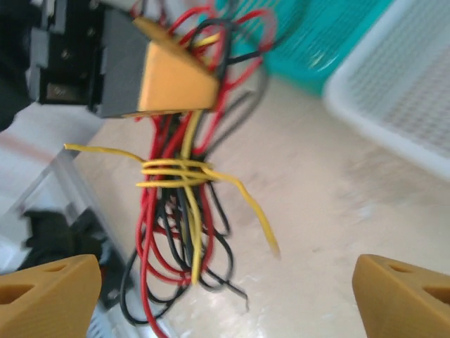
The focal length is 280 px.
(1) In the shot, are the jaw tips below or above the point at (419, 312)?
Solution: above
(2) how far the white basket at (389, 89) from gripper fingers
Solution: 378 mm
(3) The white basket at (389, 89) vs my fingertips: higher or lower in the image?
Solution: higher
